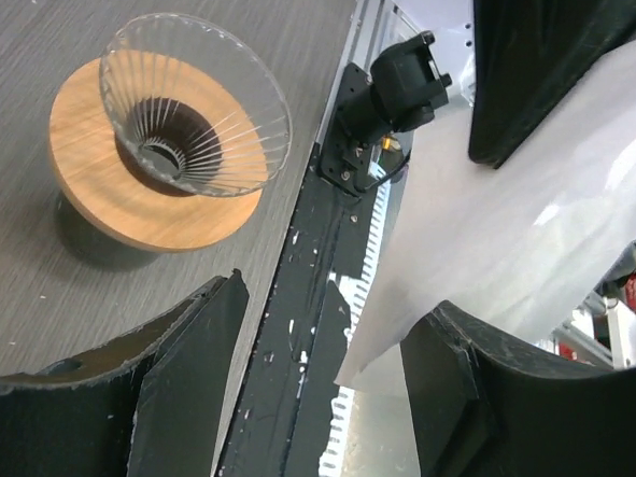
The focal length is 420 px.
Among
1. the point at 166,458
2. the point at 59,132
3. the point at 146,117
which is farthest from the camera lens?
the point at 146,117

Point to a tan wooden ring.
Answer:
(144,194)

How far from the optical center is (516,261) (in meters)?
0.120

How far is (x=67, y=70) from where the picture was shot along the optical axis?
357 millimetres

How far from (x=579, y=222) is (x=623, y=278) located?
407.3 cm

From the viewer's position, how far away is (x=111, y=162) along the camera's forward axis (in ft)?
0.715

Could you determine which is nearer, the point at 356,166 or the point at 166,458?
the point at 166,458

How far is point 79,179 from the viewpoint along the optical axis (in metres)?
0.207

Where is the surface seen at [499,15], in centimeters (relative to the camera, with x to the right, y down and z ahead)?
(6.4, -7.8, 14.5)

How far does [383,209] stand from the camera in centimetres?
55.7

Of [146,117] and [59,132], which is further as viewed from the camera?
[146,117]

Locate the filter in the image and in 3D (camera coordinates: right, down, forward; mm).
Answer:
(542,221), at (64, -5, 118)

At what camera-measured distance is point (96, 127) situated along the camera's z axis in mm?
218

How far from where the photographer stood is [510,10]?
0.143 meters

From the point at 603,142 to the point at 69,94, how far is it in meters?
0.233

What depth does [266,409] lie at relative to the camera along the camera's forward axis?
386 mm

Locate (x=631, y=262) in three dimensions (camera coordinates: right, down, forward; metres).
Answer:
(2.377, 0.181, 3.117)

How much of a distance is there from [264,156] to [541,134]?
147 millimetres

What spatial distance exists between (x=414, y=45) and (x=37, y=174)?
0.363 meters

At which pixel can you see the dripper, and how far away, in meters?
[193,102], 0.254 meters
